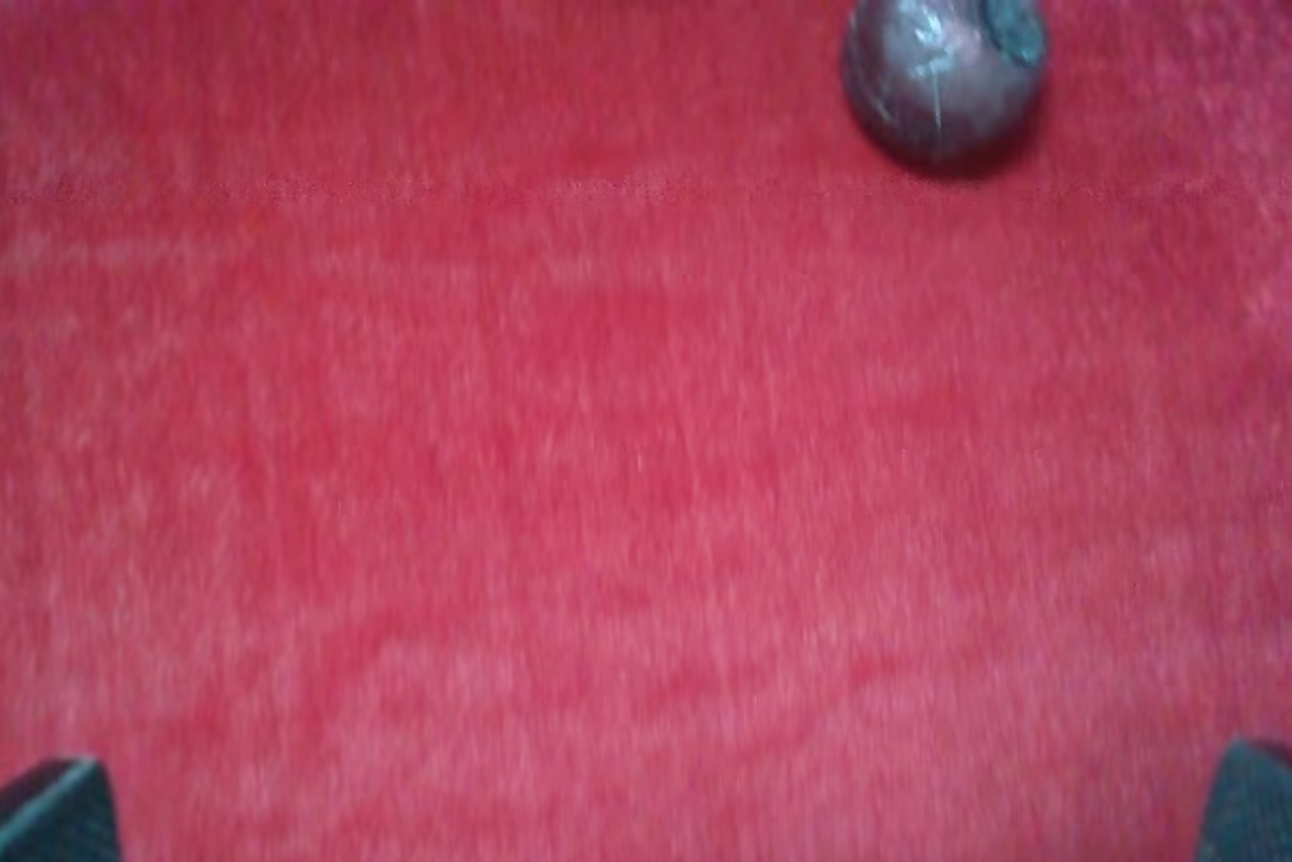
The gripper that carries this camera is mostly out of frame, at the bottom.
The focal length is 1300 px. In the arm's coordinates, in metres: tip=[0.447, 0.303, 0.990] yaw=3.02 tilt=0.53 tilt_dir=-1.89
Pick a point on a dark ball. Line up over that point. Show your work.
Dark ball: at (941, 76)
Going straight down, the gripper lands at: (523, 727)
Offset right in the image ≈ 0.117 m
Offset up in the image ≈ 0.183 m
Image right, in the arm's axes = (cos(yaw), sin(yaw)) = (cos(3.02), sin(3.02)) = (-0.993, 0.121)
Image up, in the arm's axes = (-sin(yaw), cos(yaw)) = (-0.121, -0.993)
Move = offset right × image right + offset up × image up = 0.117 × (-0.993, 0.121) + 0.183 × (-0.121, -0.993) = (-0.138, -0.168) m
New position = tip + move = (0.447, 0.303) + (-0.138, -0.168) = (0.309, 0.135) m
Length of the move = √((-0.138)² + (-0.168)²) = 0.217 m
Lined up already (within 0.02 m)? 0.217 ≥ 0.02, so no
